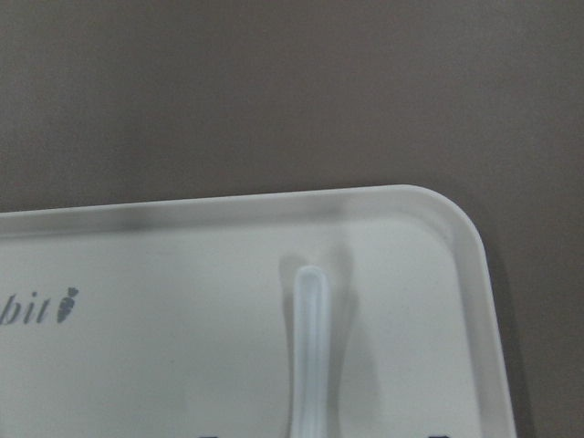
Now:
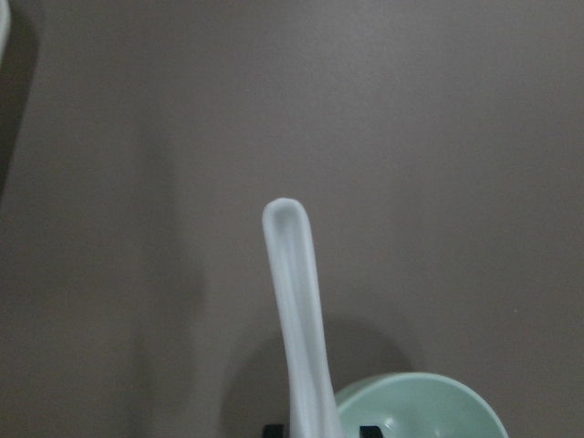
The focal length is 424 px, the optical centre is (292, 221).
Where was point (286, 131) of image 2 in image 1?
out of view
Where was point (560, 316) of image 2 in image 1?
out of view
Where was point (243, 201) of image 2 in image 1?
out of view
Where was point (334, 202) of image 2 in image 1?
out of view
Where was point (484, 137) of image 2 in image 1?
out of view
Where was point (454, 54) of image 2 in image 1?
out of view
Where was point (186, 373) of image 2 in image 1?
out of view
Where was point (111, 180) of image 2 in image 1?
out of view
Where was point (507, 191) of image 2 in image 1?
out of view
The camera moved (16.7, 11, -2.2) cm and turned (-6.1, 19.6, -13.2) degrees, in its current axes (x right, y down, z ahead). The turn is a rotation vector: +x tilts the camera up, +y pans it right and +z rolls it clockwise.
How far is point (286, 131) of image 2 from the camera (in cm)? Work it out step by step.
In image 1: out of view, so can't triangulate
Estimated depth ≈ 27.6 cm
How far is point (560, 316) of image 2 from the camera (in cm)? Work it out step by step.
In image 1: out of view, so can't triangulate
Estimated depth ≈ 32.4 cm
